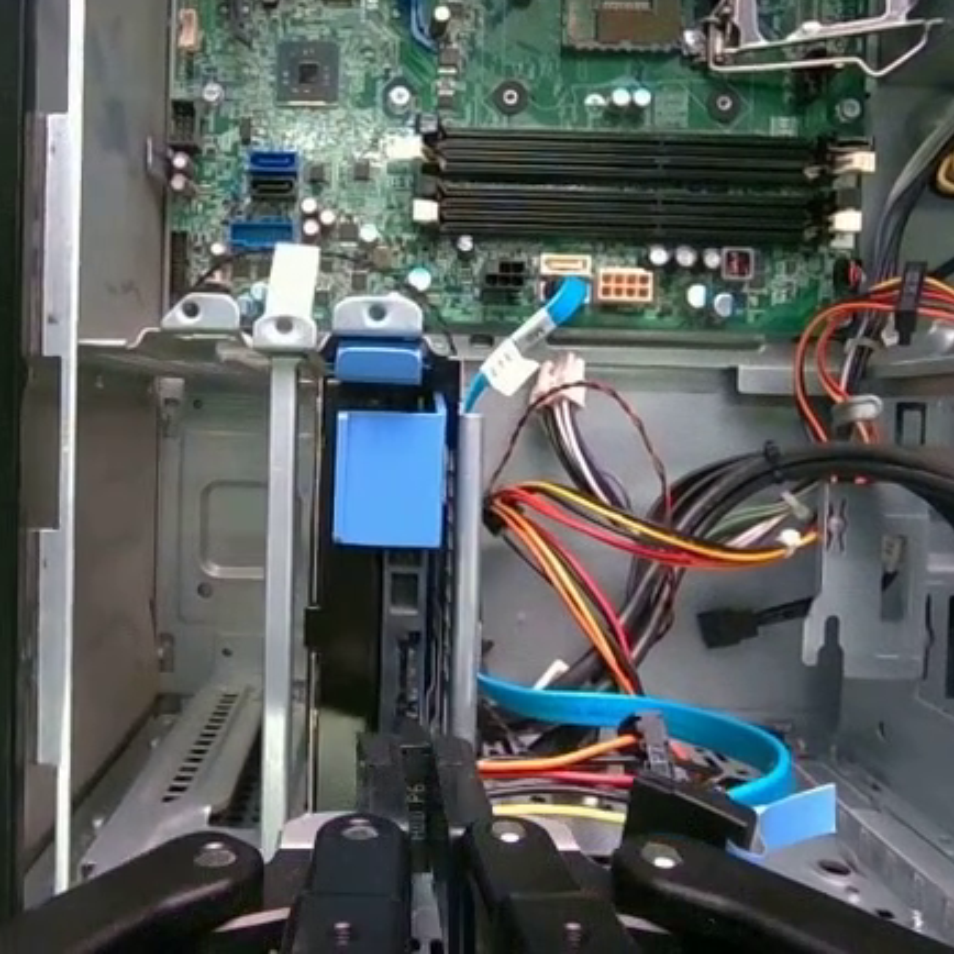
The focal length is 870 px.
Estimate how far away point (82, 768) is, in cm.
22.3
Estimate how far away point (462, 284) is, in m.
0.31
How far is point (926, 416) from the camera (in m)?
0.28
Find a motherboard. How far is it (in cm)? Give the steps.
Pixel: (460, 95)
Opposite edges: (172, 112), (865, 118)
Size in pixels = √((865 − 172)² + (118 − 112)²) = 693 px
Physical size ≈ 24.3 cm
Depth = focal length × physical size ÷ size in pixels = 870 × 24.3 ÷ 693 = 30.5 cm
